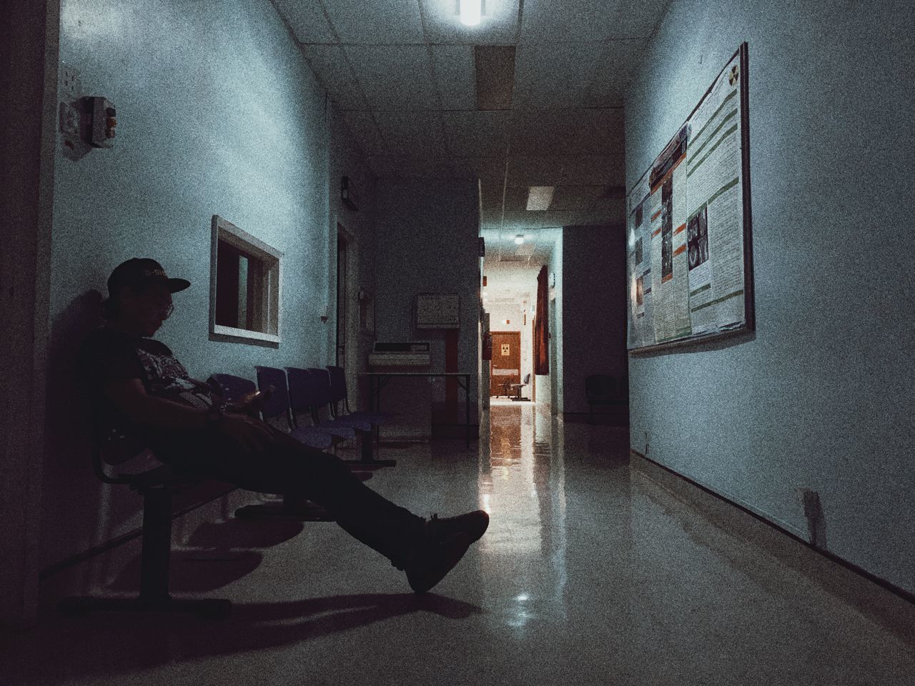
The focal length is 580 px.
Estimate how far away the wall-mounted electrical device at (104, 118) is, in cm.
196.1
